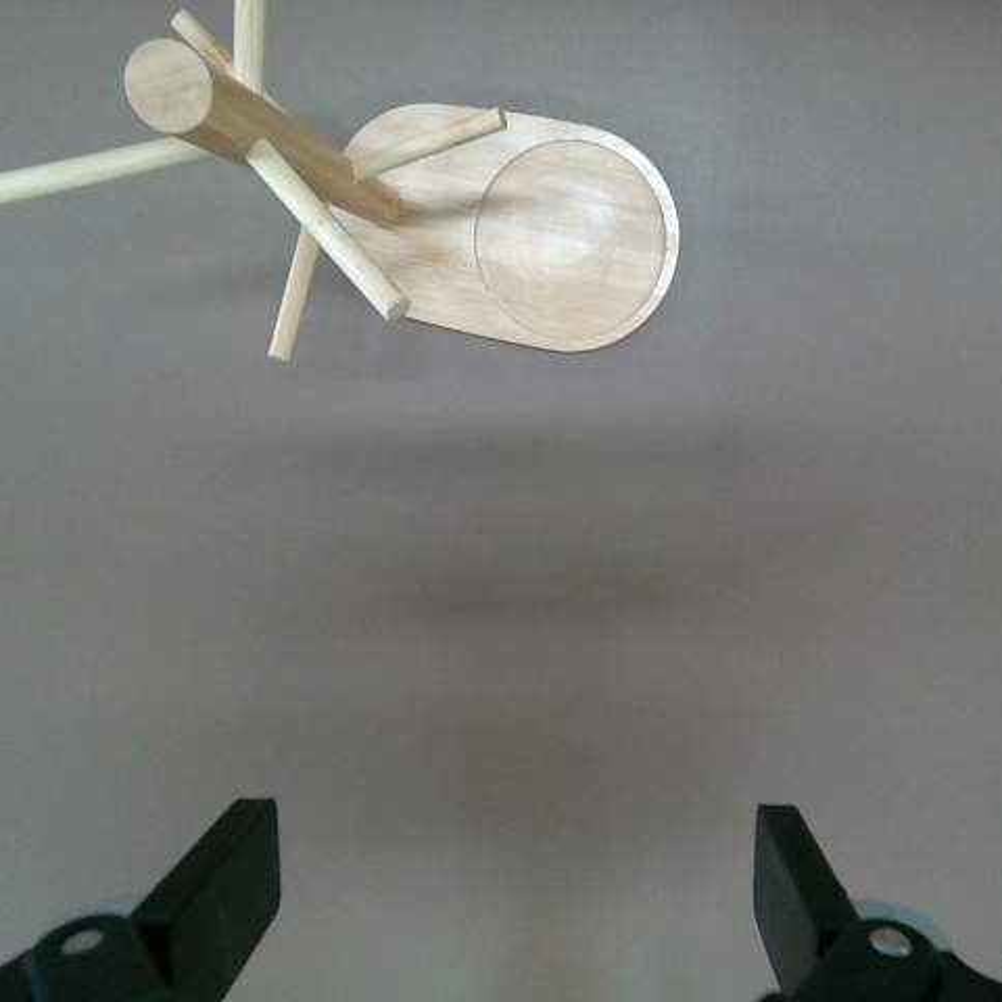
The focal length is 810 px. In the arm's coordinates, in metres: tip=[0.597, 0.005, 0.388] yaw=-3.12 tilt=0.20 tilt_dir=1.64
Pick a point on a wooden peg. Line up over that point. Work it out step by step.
Wooden peg: at (266, 161)
Where the gripper would land: (549, 439)
Gap right in the picture ≈ -0.084 m
Gap up in the picture ≈ 0.144 m
Picture right, in the arm's axes = (cos(yaw), sin(yaw)) = (cos(-3.12), sin(-3.12)) = (-1.000, -0.022)
Picture up, in the arm's axes = (-sin(yaw), cos(yaw)) = (0.022, -1.000)
Move = gap right * picture right + gap up * picture up = -0.084 * (-1.000, -0.022) + 0.144 * (0.022, -1.000) = (0.087, -0.142) m
New position = tip + move = (0.597, 0.005) + (0.087, -0.142) = (0.684, -0.137) m
Distance to move = sqrt(0.087^2 + (-0.142)^2) = 0.167 m
Lined up already (within 0.02 m)? 0.167 >= 0.02, so no
